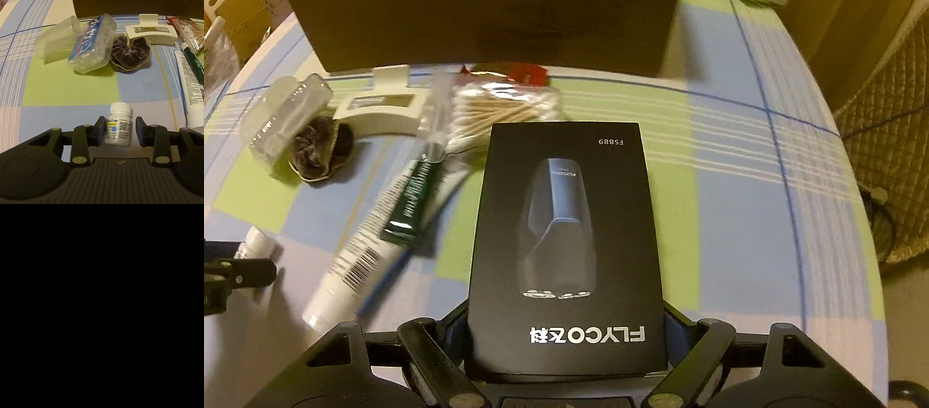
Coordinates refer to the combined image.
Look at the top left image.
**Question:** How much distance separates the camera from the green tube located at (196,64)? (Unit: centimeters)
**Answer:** 20.1 centimeters.

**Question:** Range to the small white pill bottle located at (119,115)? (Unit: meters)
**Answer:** 0.149 meters.

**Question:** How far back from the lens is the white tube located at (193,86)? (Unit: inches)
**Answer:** 7.2 inches.

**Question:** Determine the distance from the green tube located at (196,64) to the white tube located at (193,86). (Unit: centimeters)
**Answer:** 4.3 centimeters.

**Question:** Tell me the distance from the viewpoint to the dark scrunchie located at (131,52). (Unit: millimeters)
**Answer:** 193 millimeters.

